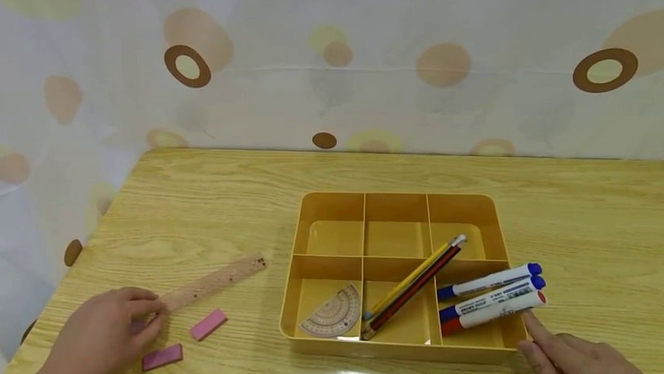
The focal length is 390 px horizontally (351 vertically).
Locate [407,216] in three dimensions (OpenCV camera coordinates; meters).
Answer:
(0.102, 0.044, 0.524)

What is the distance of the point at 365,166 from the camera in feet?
2.230

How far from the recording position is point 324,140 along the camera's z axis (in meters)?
0.698

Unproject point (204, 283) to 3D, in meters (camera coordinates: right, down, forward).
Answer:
(-0.176, 0.147, 0.548)

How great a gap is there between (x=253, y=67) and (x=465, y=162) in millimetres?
384

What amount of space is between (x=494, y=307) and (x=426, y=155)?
0.326m

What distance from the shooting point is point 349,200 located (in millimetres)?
533

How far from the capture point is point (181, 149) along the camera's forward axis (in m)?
0.729

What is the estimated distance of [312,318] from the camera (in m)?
0.505

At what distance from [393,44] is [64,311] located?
0.597 meters

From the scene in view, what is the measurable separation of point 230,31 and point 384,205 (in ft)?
1.098

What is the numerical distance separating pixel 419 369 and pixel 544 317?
0.571ft

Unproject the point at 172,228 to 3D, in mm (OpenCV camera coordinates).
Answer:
(-247, 72, 615)

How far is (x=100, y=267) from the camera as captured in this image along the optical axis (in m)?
0.585

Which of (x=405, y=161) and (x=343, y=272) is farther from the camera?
(x=405, y=161)

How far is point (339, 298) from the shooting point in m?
0.518

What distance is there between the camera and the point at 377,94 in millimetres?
597

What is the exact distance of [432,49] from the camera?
52.4 cm

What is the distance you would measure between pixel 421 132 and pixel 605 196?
29.6 cm

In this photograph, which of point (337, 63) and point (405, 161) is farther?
point (405, 161)
